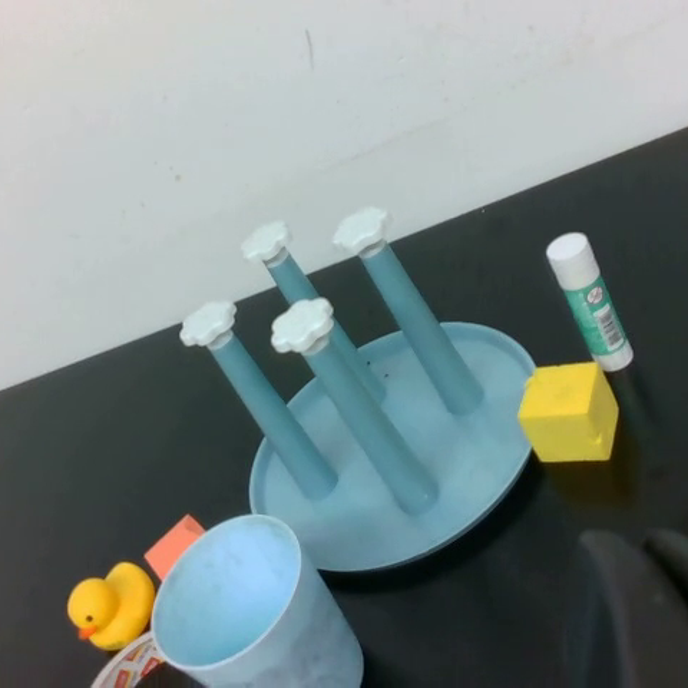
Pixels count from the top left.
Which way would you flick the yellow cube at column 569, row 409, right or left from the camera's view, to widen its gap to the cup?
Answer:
right
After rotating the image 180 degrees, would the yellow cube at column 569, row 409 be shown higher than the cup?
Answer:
no
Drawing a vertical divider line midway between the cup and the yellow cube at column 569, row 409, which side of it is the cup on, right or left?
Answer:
left
